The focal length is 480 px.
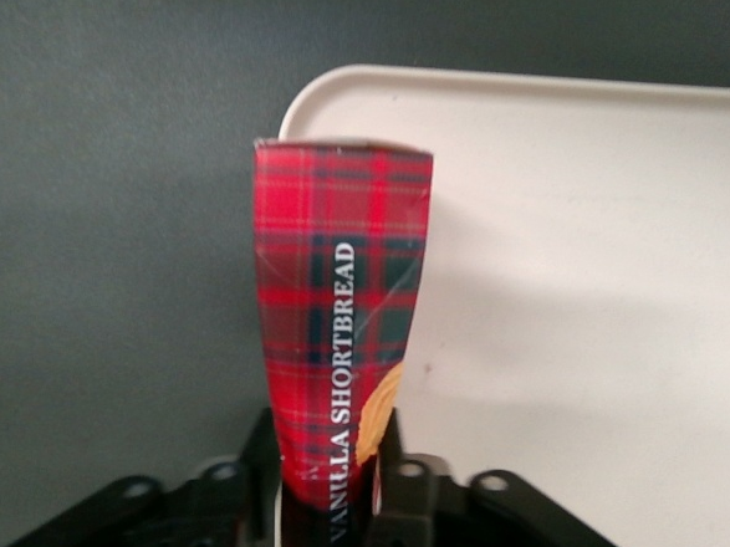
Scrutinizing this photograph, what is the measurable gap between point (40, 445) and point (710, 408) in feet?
0.905

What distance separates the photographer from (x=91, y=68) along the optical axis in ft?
0.585

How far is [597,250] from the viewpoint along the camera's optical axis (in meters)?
0.189

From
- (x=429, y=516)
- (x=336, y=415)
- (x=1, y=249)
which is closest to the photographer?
(x=429, y=516)

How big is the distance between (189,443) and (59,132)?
0.132 metres

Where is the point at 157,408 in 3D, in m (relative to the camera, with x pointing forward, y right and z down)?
(0.196, -0.085, 0.055)

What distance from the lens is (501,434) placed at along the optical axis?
0.194 metres

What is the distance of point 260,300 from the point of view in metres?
0.119

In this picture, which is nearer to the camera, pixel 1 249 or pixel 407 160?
pixel 407 160

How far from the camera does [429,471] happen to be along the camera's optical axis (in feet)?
0.381

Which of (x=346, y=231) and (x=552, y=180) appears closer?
(x=346, y=231)

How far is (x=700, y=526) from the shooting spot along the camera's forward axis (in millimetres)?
205

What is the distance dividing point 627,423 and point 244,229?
6.85 inches

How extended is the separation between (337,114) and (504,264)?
85mm

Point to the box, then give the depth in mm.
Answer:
(338, 342), 118 mm

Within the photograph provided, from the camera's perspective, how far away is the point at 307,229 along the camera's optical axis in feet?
0.367

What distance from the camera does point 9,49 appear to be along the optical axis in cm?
17.6

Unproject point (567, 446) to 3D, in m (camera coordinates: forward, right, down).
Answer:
(0.197, 0.083, 0.071)
